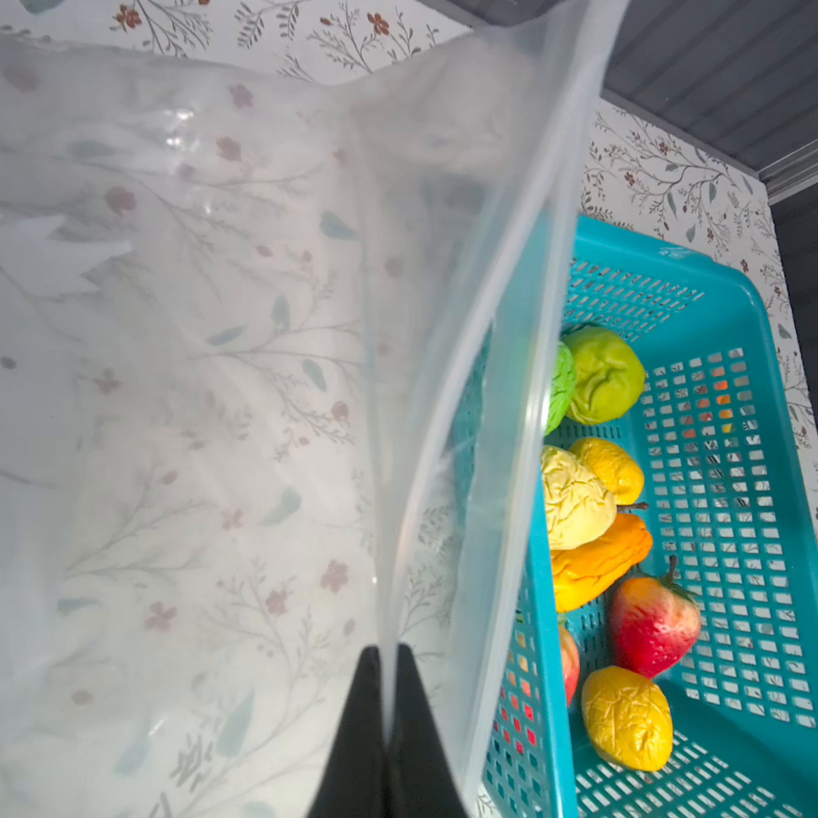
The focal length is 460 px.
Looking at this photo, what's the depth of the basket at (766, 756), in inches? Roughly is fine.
Roughly 13 in from the viewpoint.

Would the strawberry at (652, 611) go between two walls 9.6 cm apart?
yep

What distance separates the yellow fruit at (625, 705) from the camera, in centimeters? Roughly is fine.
Maybe 30 cm.

